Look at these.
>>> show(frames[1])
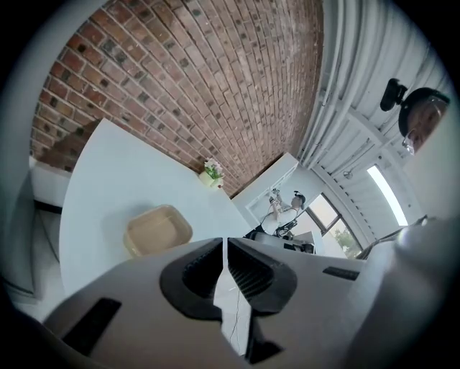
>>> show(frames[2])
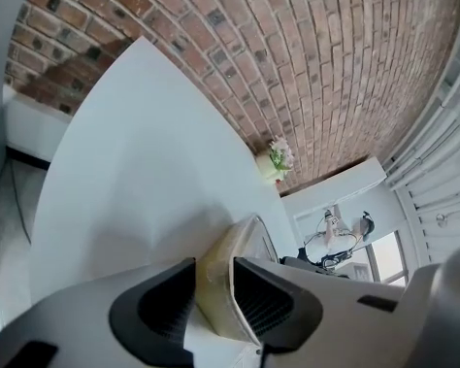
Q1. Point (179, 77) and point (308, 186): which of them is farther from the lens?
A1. point (308, 186)

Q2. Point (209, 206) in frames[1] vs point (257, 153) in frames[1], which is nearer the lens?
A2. point (209, 206) in frames[1]

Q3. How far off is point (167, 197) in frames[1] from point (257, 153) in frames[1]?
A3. 107.1cm

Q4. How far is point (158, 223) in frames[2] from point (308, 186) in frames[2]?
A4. 163.7cm

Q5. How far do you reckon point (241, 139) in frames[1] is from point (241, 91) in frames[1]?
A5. 39.3cm

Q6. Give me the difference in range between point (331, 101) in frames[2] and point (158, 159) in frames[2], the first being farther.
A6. 40.9cm

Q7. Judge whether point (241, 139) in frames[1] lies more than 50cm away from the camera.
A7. yes

